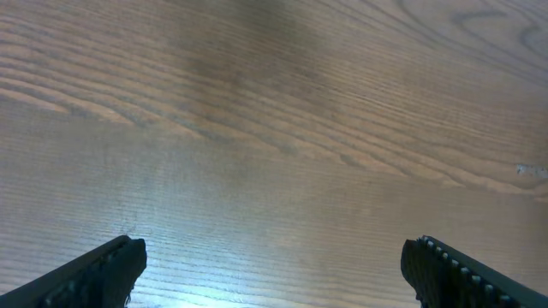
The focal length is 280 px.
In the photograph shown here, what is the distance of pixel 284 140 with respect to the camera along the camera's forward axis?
0.335 m

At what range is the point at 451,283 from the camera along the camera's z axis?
7.3 centimetres

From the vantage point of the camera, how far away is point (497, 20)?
1.440 ft

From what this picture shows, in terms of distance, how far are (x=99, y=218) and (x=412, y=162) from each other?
385mm

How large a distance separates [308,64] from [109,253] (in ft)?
1.040

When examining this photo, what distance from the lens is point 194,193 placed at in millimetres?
305

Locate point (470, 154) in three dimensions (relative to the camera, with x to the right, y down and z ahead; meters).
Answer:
(0.291, 0.000, 0.412)

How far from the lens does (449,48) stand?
16.14 inches

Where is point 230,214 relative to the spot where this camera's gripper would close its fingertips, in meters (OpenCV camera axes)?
(-0.050, 0.034, 0.220)

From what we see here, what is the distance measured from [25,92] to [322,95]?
313 millimetres

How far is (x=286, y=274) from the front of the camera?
32.9cm

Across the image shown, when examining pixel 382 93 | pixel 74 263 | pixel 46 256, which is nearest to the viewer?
pixel 74 263

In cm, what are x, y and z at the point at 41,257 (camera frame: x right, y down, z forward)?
(-22.6, 10.0, 26.5)

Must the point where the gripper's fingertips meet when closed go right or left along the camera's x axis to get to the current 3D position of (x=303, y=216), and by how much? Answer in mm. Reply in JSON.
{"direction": "right", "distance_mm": 34}

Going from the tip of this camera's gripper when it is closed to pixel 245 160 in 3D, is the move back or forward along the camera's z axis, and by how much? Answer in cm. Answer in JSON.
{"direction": "forward", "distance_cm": 22.6}

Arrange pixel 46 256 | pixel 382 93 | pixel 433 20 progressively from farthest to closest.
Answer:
pixel 433 20
pixel 382 93
pixel 46 256

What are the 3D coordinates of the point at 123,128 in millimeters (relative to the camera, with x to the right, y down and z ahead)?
(-159, -27, 289)

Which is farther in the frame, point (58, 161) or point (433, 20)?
point (433, 20)

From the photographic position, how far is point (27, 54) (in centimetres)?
26.8

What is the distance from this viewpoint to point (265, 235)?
324 mm

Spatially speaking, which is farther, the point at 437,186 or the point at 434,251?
the point at 437,186

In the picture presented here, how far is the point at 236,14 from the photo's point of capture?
326 millimetres

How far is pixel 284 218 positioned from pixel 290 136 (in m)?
0.099

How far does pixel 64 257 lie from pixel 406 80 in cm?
45.5

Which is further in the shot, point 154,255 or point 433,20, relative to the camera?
point 433,20

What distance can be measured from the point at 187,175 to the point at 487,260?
0.450m

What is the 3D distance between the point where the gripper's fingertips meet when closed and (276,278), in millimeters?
257
